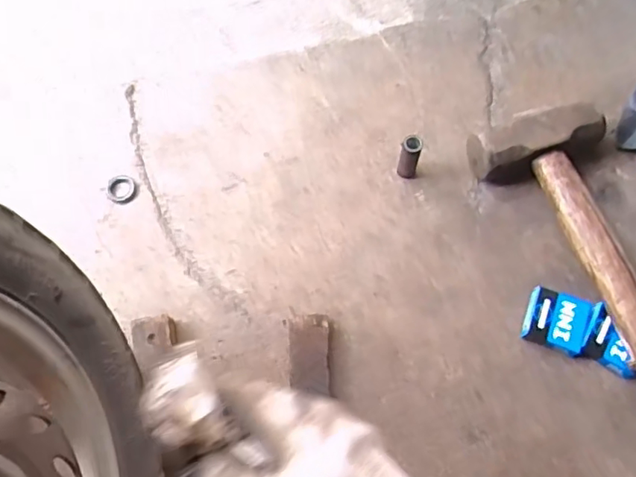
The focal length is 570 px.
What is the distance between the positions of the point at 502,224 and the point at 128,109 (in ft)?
1.322

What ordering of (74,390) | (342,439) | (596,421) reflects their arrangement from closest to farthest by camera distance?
1. (342,439)
2. (74,390)
3. (596,421)

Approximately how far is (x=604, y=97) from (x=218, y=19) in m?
0.446

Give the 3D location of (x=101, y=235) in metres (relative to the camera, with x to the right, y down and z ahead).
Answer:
(-0.210, -0.002, 0.550)

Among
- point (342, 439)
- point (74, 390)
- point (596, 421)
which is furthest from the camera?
point (596, 421)

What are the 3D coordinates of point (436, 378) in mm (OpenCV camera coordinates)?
(105, 124, 501)

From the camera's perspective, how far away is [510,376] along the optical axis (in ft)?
1.642

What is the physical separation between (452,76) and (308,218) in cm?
23.1

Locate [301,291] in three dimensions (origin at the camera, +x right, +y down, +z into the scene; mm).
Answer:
(-15, 49, 524)

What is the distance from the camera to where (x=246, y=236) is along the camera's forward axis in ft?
1.792

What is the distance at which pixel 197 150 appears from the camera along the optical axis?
58.4 centimetres

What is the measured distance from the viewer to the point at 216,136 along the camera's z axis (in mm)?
591

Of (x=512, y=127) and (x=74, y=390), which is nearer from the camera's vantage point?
(x=74, y=390)

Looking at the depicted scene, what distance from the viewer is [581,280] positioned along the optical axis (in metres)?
0.524

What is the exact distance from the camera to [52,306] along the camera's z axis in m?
0.343

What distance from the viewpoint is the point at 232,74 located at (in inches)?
24.53

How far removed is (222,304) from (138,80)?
27.4 centimetres

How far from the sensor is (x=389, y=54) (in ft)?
2.037

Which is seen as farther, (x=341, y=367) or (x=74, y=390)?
(x=341, y=367)

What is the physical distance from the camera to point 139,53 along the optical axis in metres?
0.642

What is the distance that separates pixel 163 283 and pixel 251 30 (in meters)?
0.327

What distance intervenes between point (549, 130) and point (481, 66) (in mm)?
129
